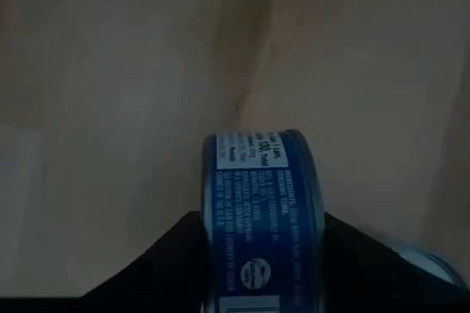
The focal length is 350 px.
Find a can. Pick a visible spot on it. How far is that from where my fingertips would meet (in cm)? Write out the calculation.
Where the fingertips would meet: pixel (256, 226), depth ≈ 10.9 cm
Can: pixel (262, 207), depth ≈ 9.1 cm
Forward = object depth - fingertip depth = 9.1 - 10.9 = -1.8 cm
Right of the fingertips ≈ 0.0 cm
Down from the fingertips ≈ -0.8 cm
Straight-line distance = √(forward² + right² + down²) = √((-1.8)² + 0.0² + (-0.8)²) = 2.0 cm
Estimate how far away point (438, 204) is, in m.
0.187
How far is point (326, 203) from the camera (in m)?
0.183
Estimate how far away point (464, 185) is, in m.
0.188
